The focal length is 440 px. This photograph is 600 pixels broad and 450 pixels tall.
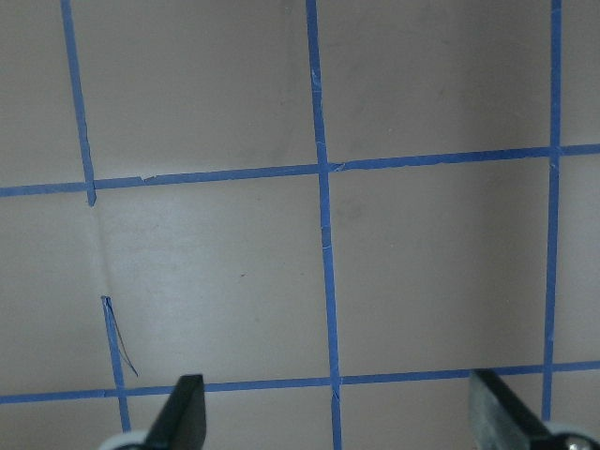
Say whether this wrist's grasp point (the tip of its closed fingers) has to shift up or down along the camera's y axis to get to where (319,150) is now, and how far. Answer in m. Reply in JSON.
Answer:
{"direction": "up", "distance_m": 0.135}

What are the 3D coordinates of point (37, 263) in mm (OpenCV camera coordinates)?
(-290, 43, 478)

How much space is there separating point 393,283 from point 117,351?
319 millimetres

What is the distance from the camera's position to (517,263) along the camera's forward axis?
46.8cm

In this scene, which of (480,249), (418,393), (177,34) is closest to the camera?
(177,34)

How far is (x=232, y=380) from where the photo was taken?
498 millimetres

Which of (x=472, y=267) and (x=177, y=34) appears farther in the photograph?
(x=472, y=267)

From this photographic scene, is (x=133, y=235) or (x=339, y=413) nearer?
(x=133, y=235)

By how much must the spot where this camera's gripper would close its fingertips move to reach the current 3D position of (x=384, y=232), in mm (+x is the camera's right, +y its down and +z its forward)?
(77, -49, 305)

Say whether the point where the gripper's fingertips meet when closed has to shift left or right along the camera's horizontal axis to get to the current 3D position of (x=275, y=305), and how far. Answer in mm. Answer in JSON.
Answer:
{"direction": "left", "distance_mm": 41}

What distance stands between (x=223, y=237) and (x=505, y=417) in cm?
37.9

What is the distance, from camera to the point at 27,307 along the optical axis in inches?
19.19

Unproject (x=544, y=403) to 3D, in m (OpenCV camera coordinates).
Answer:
(0.276, 0.204, 0.495)

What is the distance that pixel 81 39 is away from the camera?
0.436m

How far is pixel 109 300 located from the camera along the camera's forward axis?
0.484 m

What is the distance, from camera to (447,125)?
444mm

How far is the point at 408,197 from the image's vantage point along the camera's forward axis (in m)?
0.458

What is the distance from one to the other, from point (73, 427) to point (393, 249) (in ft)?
1.400

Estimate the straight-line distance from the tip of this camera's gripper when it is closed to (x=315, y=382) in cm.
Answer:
35.7

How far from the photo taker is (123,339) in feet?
1.614

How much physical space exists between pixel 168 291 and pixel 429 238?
290mm

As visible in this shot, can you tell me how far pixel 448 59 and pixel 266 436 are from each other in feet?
1.504

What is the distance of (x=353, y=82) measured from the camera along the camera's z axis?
1.439ft

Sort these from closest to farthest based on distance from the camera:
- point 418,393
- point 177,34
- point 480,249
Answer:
1. point 177,34
2. point 480,249
3. point 418,393

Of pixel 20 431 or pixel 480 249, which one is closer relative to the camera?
pixel 480 249

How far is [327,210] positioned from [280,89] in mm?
133

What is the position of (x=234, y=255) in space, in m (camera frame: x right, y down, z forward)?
(-0.073, 0.033, 0.472)
